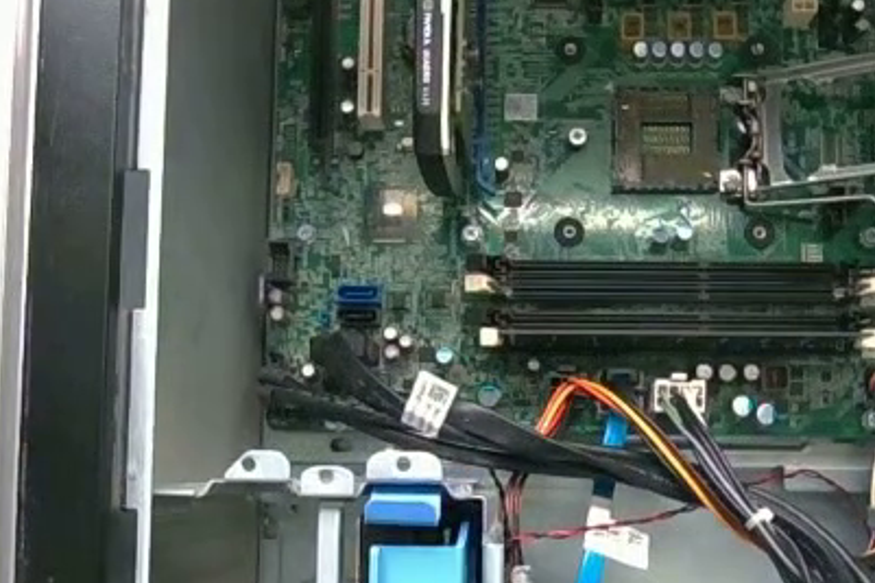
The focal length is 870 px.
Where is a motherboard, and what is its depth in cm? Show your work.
Position in the image: (520, 70)
Opposite edges: (276, 163), (858, 163)
Size in pixels = 858 - 276 = 582 px
Physical size ~ 23.0 cm
Depth = focal length * physical size / size in pixels = 870 * 23.0 / 582 = 34.4 cm
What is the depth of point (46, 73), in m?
0.190
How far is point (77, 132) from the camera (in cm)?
18.9
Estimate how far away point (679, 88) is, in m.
0.344
